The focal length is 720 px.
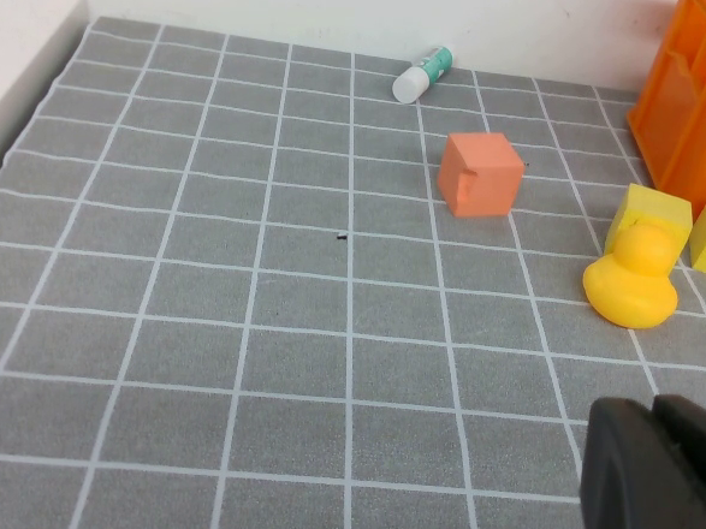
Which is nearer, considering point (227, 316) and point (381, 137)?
point (227, 316)

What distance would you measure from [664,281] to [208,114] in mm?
307

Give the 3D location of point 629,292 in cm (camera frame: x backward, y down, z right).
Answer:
(-37.8, 1.5, 14.4)

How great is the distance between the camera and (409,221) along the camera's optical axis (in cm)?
43.5

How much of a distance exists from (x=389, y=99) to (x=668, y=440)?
18.74 inches

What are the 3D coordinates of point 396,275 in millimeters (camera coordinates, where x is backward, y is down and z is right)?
(-397, 6, 24)

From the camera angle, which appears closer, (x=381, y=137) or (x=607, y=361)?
(x=607, y=361)

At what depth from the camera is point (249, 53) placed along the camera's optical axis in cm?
57.2

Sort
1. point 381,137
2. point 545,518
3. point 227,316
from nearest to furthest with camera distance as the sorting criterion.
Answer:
1. point 545,518
2. point 227,316
3. point 381,137

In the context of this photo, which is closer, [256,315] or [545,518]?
[545,518]

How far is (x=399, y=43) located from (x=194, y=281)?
1.016ft

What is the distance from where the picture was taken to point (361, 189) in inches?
17.88

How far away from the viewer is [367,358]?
1.142 feet

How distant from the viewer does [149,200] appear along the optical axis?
0.419 metres

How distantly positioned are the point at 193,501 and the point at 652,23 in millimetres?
498

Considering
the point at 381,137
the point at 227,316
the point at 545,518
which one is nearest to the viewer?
the point at 545,518

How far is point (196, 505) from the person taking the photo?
0.921 feet

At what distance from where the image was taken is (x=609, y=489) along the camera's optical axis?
0.098m

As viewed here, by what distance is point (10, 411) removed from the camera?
0.302 metres

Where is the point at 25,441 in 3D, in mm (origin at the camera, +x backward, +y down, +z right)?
(-292, 71, -130)

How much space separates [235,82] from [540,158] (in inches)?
8.93

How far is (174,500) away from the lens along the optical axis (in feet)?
0.922

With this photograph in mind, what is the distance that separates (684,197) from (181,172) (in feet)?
1.023
